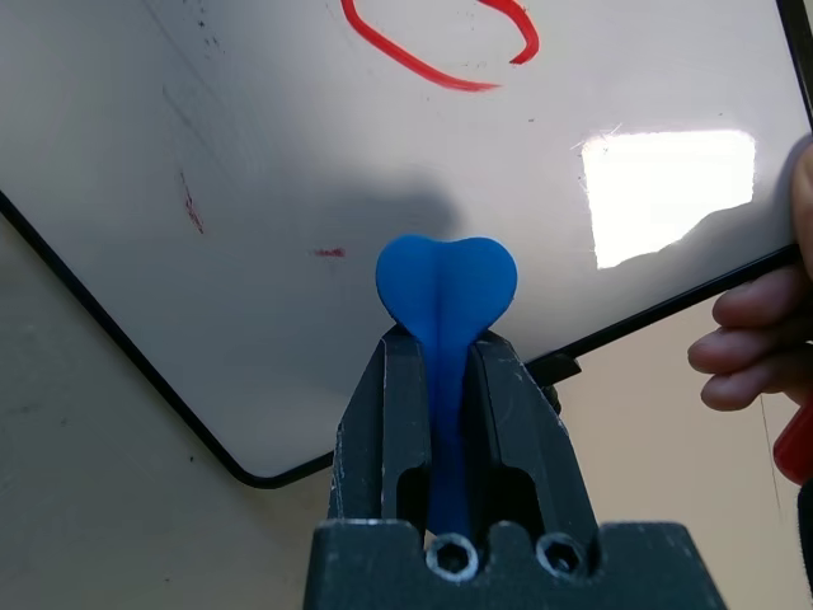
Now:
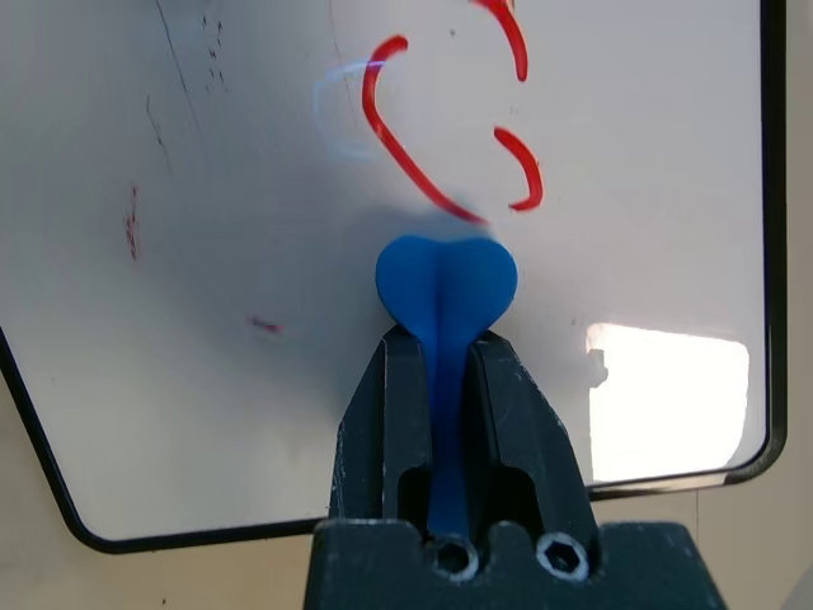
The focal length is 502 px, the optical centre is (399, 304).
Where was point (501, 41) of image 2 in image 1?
out of view
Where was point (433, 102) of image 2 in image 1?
out of view
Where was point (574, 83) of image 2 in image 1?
out of view
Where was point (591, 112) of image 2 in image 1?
out of view
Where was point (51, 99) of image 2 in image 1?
out of view
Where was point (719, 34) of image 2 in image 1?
out of view
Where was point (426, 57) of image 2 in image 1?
out of view
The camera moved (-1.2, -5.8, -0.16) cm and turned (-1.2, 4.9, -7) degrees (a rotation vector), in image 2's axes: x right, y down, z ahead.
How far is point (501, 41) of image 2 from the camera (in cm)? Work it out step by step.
In image 1: out of view, so can't triangulate
Estimated depth ≈ 11.6 cm
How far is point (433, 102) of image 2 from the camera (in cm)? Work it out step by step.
In image 1: out of view, so can't triangulate
Estimated depth ≈ 11.9 cm
